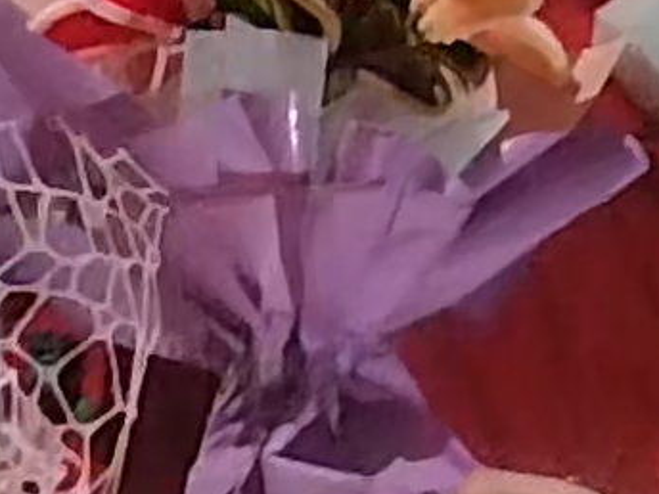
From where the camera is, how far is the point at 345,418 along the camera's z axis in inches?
18.73

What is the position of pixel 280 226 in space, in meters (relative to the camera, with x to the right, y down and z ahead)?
(-0.017, -0.008, 0.464)

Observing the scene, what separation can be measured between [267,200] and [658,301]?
0.660 ft

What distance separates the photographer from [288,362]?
0.49 meters

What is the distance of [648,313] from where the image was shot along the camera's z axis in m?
0.56

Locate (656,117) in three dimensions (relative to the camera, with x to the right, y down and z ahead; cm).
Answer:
(15.0, -5.9, 58.6)

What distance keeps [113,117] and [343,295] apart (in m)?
0.13

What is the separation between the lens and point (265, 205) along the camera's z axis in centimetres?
46.3

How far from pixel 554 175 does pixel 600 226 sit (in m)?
0.04

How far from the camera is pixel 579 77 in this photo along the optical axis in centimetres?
59.0

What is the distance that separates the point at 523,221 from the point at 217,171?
14.3 centimetres

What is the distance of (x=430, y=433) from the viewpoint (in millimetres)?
474

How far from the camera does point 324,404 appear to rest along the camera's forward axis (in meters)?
0.48

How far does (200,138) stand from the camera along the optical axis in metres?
0.48

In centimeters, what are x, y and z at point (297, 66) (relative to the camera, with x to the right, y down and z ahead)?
(-1.2, -7.1, 50.2)

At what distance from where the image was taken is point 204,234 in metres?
0.47

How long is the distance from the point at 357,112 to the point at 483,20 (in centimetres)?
7.4
